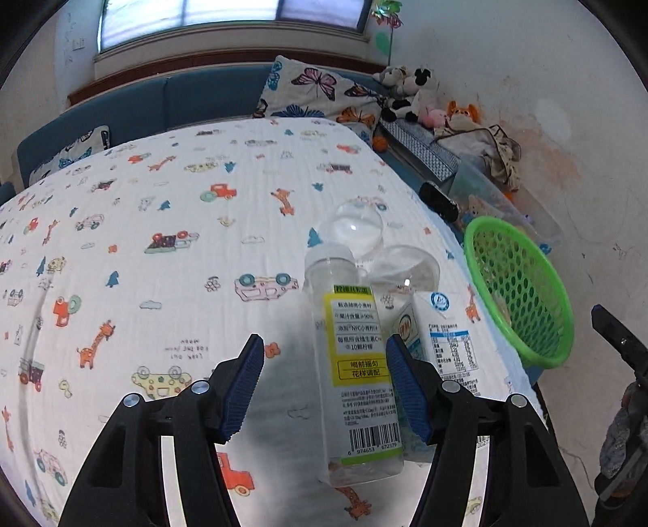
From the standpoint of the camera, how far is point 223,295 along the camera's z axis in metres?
0.19

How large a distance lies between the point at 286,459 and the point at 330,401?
6.7cm

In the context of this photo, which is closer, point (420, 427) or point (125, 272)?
point (420, 427)

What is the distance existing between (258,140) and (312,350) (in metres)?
0.36

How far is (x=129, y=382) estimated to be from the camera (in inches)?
5.26

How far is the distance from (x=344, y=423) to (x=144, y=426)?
89 mm

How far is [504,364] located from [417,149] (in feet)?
3.44

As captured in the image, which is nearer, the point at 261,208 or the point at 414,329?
the point at 414,329

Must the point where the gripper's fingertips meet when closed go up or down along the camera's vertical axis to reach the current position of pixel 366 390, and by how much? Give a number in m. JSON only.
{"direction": "down", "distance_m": 0.024}

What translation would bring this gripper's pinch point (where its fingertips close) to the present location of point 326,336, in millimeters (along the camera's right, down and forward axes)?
(2, -2, 4)

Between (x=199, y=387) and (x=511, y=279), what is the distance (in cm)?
54.1

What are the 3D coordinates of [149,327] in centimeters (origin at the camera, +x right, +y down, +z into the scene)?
(-14.0, 4.2, 16.3)

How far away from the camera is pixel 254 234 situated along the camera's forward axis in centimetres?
24.0

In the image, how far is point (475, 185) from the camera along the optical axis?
2.281 ft

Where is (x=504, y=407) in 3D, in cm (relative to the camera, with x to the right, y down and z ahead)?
(6.3, 4.6, 6.1)

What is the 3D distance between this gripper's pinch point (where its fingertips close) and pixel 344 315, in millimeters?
22

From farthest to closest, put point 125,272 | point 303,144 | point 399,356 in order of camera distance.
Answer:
point 303,144 > point 125,272 > point 399,356

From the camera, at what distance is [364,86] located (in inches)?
40.09

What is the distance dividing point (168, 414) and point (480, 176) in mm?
887

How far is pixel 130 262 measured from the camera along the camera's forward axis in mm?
192

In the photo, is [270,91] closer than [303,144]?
No

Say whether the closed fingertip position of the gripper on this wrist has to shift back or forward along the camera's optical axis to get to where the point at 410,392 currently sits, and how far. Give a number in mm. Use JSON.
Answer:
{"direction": "back", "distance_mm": 48}

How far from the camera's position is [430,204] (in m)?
0.87

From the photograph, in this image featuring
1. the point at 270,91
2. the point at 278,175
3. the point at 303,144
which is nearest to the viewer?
the point at 278,175

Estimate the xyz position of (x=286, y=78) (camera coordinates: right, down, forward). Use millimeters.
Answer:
(-162, -865, 832)

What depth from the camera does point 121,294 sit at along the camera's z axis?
17.2cm

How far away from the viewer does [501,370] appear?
19.3 cm
